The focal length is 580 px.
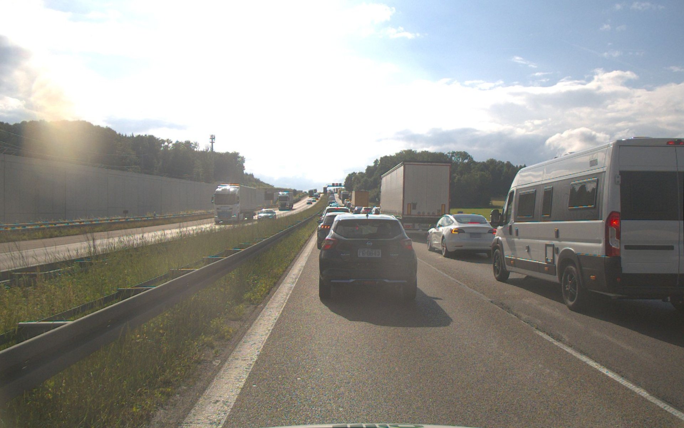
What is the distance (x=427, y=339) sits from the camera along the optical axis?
23.1 feet

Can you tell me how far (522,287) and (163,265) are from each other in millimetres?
7278

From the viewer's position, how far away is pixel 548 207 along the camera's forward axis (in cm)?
1045

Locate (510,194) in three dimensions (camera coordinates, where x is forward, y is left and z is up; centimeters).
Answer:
(1285, -364, 33)

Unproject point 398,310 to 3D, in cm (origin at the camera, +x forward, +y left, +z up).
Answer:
(901, -79, -150)

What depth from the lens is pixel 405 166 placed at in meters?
30.4

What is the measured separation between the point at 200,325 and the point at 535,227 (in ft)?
22.6

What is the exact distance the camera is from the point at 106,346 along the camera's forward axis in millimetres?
4434

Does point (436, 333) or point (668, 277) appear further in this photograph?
point (668, 277)

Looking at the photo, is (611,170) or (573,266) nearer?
(611,170)

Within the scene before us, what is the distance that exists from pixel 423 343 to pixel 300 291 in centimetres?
468

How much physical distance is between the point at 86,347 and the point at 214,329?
3041 mm

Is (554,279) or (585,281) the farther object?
(554,279)

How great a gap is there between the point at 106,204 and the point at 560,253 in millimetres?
60905

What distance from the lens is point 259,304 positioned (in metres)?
9.65

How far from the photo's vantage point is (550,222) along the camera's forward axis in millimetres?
10222

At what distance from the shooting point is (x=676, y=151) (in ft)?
26.8

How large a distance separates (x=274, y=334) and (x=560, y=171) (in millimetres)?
5706

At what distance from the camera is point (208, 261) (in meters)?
9.83

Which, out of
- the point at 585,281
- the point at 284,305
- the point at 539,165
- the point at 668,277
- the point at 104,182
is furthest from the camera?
the point at 104,182

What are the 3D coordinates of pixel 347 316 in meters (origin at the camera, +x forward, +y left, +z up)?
(8.55, 0.01, -1.49)

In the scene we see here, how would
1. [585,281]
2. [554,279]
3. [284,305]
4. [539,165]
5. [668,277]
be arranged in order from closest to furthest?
[668,277], [585,281], [284,305], [554,279], [539,165]

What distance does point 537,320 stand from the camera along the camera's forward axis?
8244 millimetres
